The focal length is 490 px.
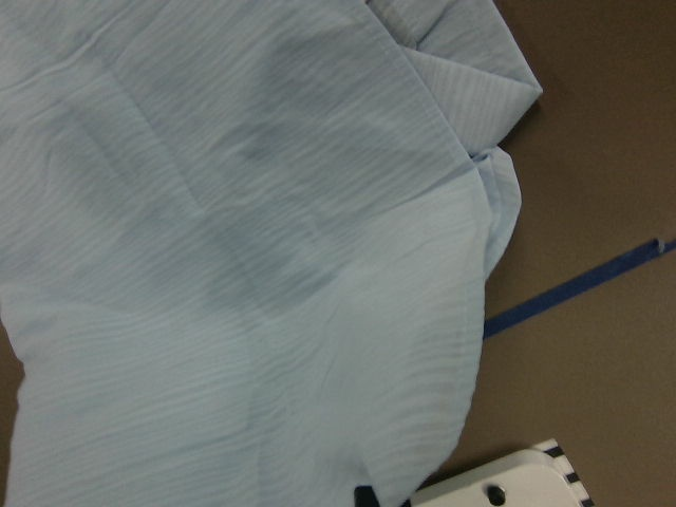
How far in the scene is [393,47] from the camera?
0.274m

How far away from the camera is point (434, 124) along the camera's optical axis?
0.906ft

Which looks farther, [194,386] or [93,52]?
[93,52]

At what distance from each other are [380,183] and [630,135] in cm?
13.4

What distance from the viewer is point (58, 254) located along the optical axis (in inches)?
13.41

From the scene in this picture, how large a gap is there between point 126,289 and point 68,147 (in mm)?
102

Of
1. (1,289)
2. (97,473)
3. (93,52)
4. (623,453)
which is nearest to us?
(97,473)

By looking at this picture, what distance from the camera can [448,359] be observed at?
0.182 m

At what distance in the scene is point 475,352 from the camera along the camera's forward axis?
0.190 m

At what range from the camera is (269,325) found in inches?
11.56

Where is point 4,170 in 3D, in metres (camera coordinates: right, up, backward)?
(-0.233, 0.057, -0.339)

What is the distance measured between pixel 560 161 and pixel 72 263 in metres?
0.321

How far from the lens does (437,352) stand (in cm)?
18.5

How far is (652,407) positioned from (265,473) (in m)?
0.222

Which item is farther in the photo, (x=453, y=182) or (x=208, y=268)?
(x=208, y=268)

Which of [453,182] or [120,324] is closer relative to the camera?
[453,182]

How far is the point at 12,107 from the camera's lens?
32.9cm

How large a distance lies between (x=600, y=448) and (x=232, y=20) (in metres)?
0.336

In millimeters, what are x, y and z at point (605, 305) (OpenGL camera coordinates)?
(150, -30, -276)

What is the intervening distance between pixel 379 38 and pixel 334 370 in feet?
0.604

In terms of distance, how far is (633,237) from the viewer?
26.6cm

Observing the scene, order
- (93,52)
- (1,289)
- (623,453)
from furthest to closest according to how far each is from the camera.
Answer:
(1,289) > (93,52) > (623,453)

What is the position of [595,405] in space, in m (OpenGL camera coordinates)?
(0.151, -0.090, -0.287)
